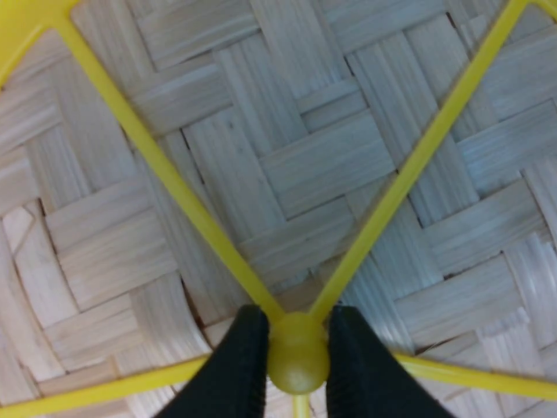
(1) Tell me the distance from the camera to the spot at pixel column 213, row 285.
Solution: 12.5 cm
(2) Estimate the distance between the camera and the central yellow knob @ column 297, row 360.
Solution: 10.9 cm
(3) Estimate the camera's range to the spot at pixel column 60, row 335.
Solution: 12.9 cm
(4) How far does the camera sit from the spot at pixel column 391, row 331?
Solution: 12.5 cm
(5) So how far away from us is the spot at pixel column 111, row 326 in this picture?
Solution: 12.7 cm
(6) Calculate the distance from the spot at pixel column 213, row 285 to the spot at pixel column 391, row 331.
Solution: 4.4 cm
